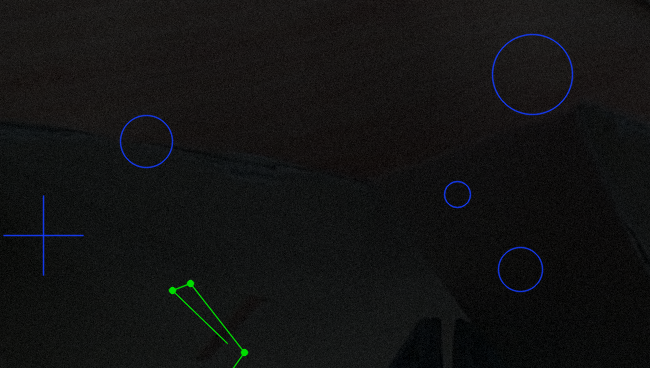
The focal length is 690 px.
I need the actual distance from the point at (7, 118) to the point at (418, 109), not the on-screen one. 18.9 cm
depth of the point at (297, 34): 35.8 cm
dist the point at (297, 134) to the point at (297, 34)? 5.0 cm
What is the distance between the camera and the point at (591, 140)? 7.7 cm
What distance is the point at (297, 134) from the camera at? 35.4 cm
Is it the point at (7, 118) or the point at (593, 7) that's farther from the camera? the point at (593, 7)
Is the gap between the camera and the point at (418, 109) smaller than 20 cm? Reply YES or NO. NO
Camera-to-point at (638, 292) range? 8.1 cm
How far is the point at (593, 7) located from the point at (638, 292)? 34.6 cm
